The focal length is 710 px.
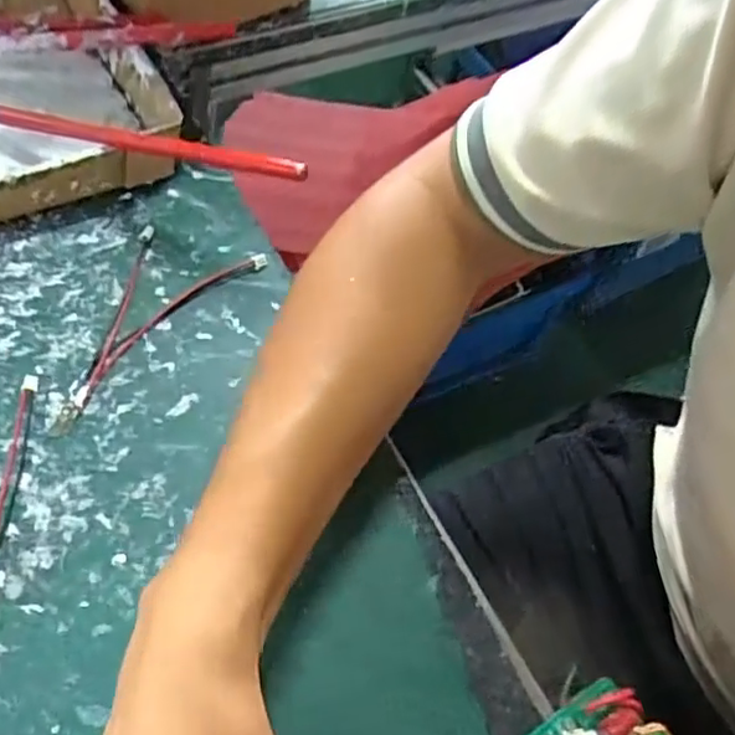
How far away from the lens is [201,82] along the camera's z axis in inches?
21.09

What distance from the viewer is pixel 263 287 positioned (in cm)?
40.3

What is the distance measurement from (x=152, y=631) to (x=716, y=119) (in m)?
0.265

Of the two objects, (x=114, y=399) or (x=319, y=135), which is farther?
(x=319, y=135)

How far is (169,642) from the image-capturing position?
0.226 meters

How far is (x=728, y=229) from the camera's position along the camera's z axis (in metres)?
0.294

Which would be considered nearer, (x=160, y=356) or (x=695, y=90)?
(x=695, y=90)

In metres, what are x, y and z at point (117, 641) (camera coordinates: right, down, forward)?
(-0.107, 0.117, 0.295)

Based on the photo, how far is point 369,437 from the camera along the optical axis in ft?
1.022

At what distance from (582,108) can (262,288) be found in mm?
193

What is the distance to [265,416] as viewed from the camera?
27.7cm

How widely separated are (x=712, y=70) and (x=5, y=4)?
0.513m

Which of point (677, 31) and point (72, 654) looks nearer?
point (677, 31)

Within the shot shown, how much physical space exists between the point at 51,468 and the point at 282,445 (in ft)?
0.451

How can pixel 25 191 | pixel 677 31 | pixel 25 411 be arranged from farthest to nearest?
pixel 25 191, pixel 25 411, pixel 677 31

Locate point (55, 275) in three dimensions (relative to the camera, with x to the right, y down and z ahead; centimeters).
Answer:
(-17.5, -5.2, 38.5)

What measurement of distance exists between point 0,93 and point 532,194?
0.369 m

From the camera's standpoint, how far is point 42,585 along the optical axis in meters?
0.301

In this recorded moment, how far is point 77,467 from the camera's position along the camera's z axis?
0.332 meters

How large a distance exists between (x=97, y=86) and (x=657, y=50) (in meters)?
0.355

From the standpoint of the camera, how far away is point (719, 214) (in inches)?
11.55

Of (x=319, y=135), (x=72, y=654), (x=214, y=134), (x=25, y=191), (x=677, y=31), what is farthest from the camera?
(x=319, y=135)

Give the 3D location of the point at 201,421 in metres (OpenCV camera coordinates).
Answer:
(-0.085, 0.028, 0.357)
